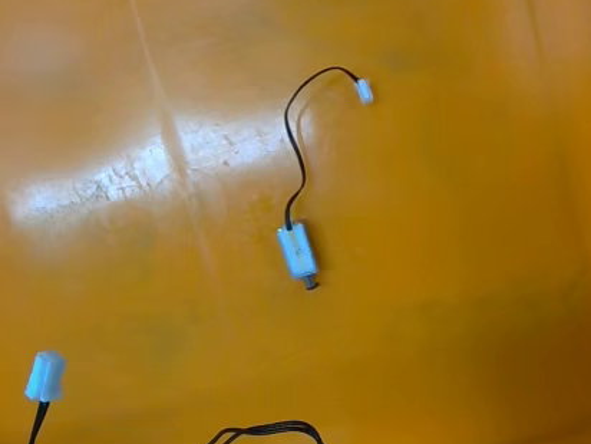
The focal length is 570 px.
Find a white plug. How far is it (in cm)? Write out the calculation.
Location: (43, 377)
Endpoints: (42, 403), (48, 351)
Apparent size = √((48 - 42)² + (403 - 351)²) = 52 px
True size ≈ 2.5 cm
Depth = focal length × true size / apparent size = 570 × 2.5 / 52 = 27.4 cm
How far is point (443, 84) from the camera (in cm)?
22.1
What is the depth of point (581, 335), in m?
0.231
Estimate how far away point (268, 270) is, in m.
0.238
